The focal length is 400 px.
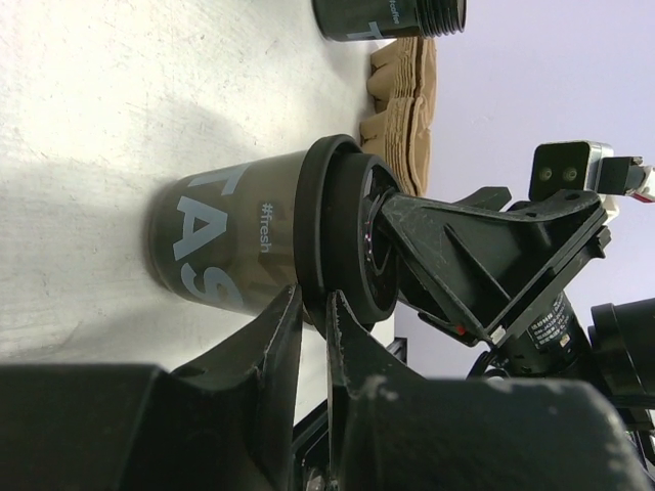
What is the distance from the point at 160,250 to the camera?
187 mm

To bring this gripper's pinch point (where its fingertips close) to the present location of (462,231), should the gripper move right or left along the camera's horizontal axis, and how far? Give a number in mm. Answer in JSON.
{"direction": "right", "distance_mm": 72}

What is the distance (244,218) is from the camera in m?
0.160

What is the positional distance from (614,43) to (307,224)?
679 mm

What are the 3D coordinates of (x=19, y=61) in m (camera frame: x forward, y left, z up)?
(0.140, 0.107, 0.066)

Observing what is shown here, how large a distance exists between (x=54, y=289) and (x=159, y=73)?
0.374 feet

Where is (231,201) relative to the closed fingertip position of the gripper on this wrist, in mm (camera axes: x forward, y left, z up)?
(17, 34, 37)

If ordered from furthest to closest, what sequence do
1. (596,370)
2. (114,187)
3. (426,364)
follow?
1. (426,364)
2. (596,370)
3. (114,187)

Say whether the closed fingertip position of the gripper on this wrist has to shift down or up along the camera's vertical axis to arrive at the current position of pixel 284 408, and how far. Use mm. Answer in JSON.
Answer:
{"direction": "down", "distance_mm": 24}

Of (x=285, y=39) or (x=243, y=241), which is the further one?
(x=285, y=39)

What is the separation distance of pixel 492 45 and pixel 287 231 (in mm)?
660

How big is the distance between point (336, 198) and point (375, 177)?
0.037m

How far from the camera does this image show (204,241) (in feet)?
0.561

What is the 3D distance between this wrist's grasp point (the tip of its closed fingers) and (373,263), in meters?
0.035

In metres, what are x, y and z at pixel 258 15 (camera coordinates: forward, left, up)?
(0.275, 0.046, 0.162)

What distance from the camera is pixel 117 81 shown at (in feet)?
0.575

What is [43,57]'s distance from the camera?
0.147 m

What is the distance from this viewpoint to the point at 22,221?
0.464 ft

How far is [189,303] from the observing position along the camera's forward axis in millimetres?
222

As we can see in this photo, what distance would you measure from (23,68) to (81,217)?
0.056m

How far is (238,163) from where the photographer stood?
0.260m

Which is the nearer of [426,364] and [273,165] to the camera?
[273,165]

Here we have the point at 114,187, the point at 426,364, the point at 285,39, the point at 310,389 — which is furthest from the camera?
the point at 426,364

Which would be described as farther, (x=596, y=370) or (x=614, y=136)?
(x=614, y=136)

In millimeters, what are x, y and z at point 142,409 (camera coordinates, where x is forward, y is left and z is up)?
(33, 15, -13)

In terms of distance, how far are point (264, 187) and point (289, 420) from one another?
8.7 cm

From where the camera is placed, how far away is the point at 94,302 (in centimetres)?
16.8
